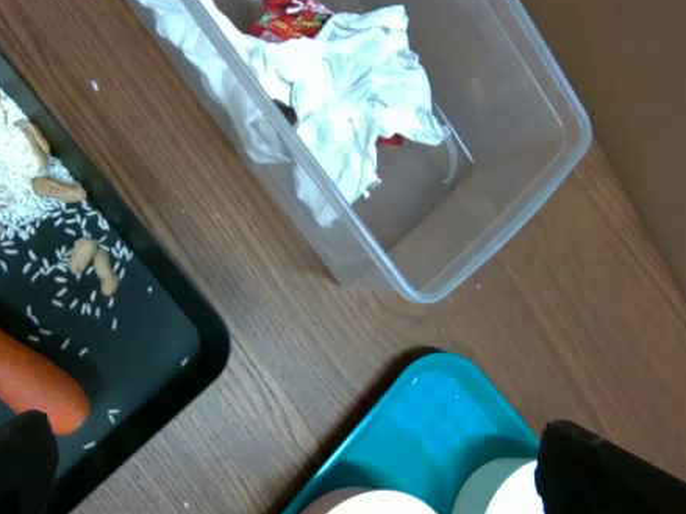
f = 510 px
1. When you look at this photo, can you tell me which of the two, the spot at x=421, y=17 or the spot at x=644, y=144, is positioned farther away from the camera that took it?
spot at x=644, y=144
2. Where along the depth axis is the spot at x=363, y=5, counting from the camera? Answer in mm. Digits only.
406
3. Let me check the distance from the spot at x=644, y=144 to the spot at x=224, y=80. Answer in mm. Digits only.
381
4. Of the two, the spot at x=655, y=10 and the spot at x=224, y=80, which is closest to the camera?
spot at x=224, y=80
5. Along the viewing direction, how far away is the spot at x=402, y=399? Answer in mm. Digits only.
378
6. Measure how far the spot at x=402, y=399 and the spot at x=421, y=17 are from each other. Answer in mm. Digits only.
283
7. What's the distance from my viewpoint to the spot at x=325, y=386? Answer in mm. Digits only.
356
